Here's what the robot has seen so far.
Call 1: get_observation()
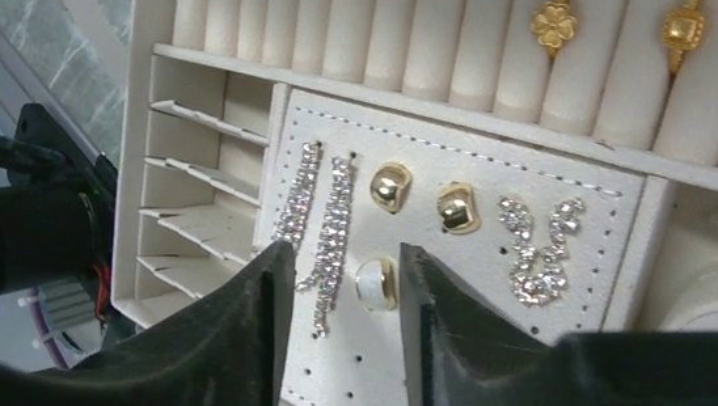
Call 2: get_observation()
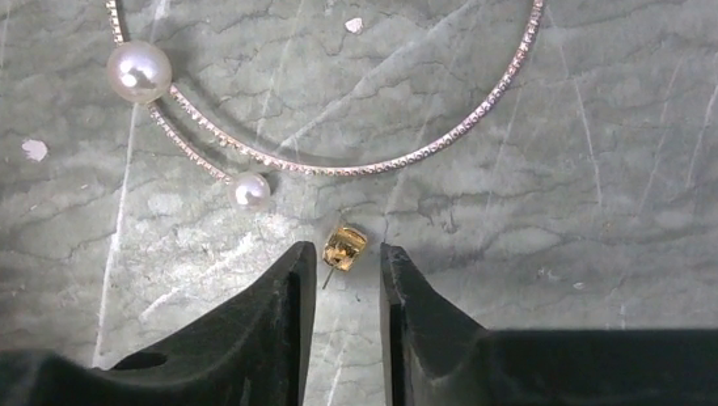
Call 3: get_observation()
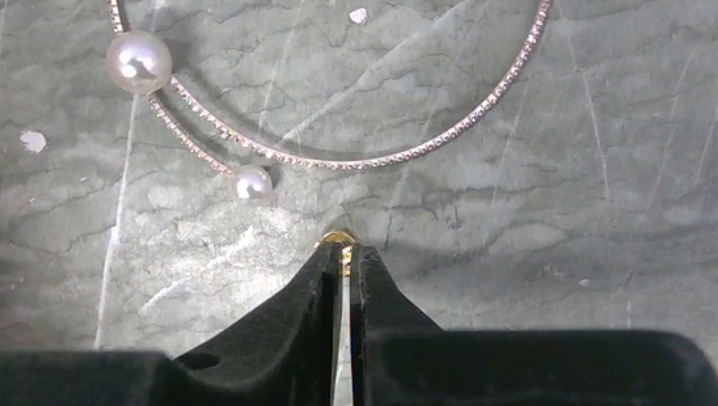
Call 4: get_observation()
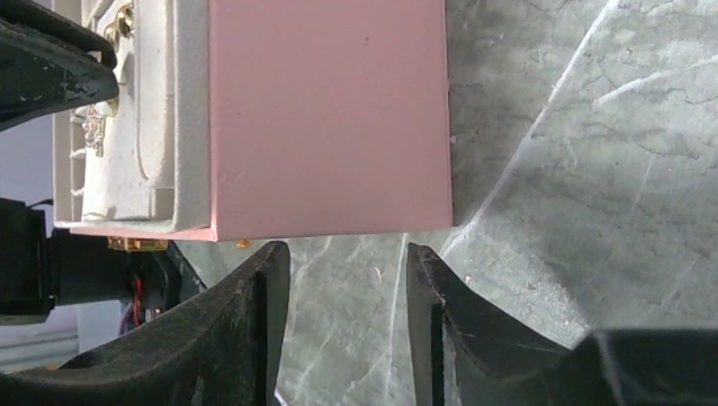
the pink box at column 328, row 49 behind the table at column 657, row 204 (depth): 0.026 m
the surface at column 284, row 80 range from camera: 0.145 m
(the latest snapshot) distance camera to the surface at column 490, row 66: 0.166 m
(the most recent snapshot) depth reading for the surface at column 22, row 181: 0.693 m
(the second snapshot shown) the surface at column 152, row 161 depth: 0.161 m
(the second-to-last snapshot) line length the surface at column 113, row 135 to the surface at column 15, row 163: 0.032 m
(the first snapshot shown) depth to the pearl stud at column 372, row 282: 0.159 m
